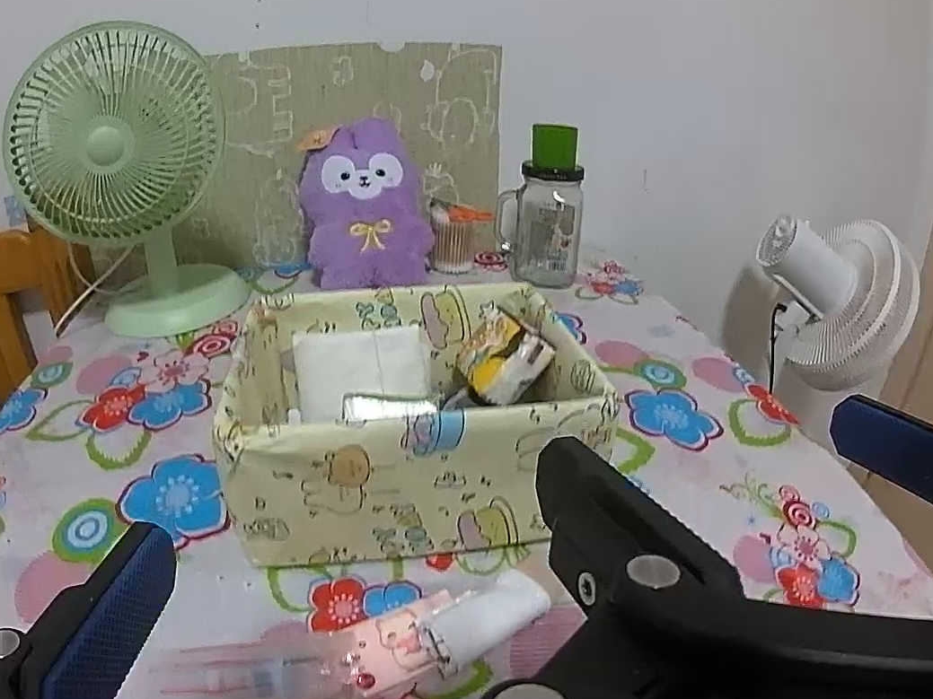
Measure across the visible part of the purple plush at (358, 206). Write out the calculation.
True size: about 12.9 cm
Opposite edges: (307, 214), (419, 197)
Size in pixels = sqrt((419 - 307)^2 + (214 - 197)^2) = 113 px
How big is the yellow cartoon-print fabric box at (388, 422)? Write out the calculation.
True size: about 19.1 cm
Opposite edges: (214, 434), (618, 407)
Size in pixels = sqrt((618 - 214)^2 + (434 - 407)^2) = 405 px
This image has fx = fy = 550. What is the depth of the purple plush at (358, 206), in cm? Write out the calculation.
Distance = focal length * true size / size in pixels = 550 * 12.9 / 113 = 62.8 cm
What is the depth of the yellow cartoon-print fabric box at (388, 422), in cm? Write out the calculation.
Distance = focal length * true size / size in pixels = 550 * 19.1 / 405 = 25.9 cm
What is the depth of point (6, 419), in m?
0.41
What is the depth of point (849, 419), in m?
0.12
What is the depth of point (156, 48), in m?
0.39
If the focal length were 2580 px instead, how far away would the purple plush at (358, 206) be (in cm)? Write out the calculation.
Distance = focal length * true size / size in pixels = 2580 * 12.9 / 113 = 294.5 cm
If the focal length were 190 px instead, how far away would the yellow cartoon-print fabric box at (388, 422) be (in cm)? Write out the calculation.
Distance = focal length * true size / size in pixels = 190 * 19.1 / 405 = 9.0 cm
